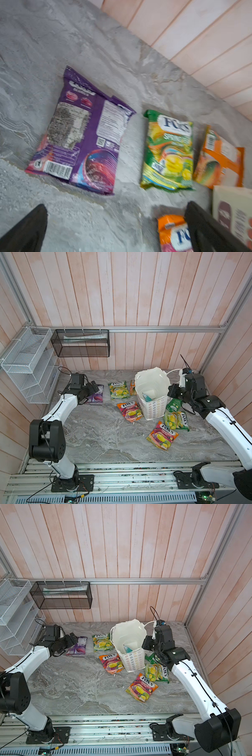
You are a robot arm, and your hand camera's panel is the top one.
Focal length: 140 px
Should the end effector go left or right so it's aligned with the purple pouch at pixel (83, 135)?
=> left
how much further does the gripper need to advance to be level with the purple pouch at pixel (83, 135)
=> ~5 in
